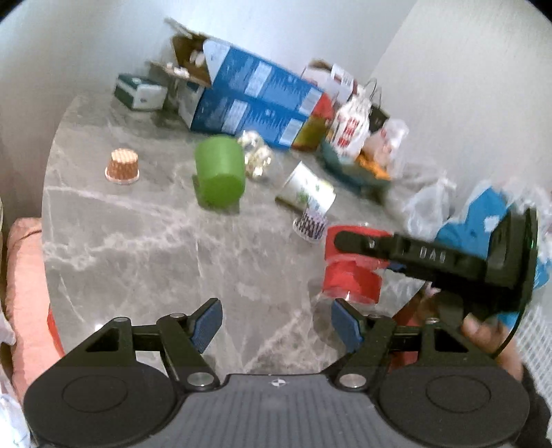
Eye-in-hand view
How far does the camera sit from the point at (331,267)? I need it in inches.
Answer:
8.8
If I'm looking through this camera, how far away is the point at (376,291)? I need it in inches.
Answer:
8.3
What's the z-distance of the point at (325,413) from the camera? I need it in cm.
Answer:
4.7
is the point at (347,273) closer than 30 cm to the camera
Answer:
yes
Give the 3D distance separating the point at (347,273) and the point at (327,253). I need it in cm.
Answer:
2.7
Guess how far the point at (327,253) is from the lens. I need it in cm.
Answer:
22.8
